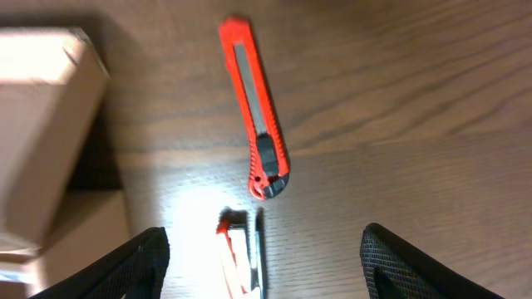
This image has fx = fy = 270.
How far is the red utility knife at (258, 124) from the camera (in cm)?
22.0
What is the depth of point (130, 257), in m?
0.071
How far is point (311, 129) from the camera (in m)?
0.230
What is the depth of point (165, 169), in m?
0.238
